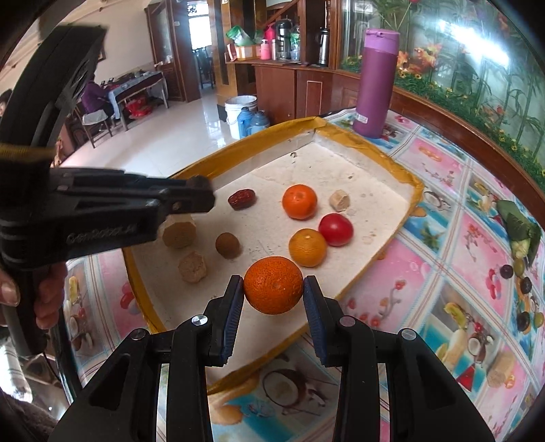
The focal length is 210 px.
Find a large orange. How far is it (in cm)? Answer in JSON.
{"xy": [273, 281], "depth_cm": 11.1}
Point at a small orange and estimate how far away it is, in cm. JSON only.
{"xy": [307, 246], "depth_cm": 16.5}
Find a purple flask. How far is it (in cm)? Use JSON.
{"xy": [383, 66], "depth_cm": 23.1}
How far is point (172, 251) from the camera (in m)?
0.195
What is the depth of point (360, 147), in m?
0.245
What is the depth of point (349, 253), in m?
0.186
